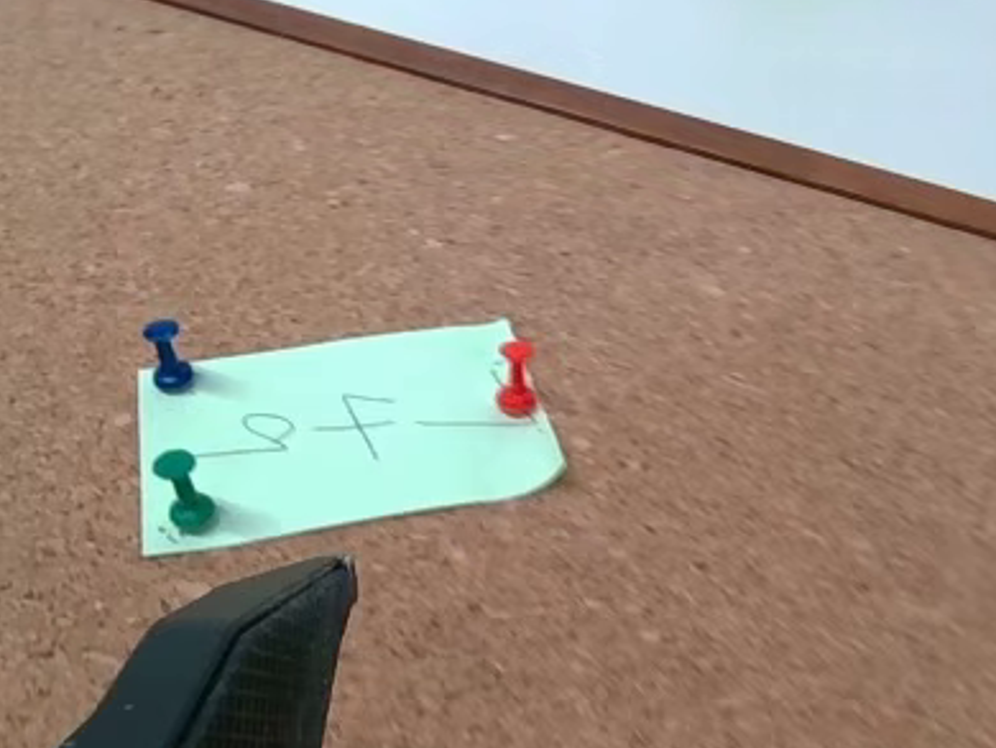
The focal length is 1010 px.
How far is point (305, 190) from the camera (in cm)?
25.2
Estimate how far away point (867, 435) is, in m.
0.207
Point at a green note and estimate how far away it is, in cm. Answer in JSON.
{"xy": [356, 430], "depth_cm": 19.3}
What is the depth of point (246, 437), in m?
0.189
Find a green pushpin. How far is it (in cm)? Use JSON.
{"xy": [195, 509], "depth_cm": 17.1}
